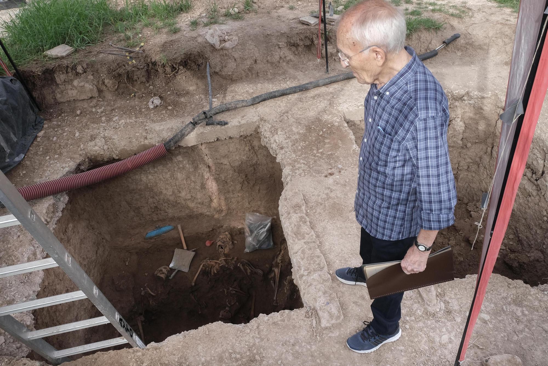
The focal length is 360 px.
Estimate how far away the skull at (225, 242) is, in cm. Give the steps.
Opposite edges: (225, 231), (225, 254)
True size ≈ 31.8 cm
Size in pixels = 254 - 231 = 23 px
Distance from the camera = focal length × true size / size in pixels = 360 × 31.8 / 23 = 497.7 cm
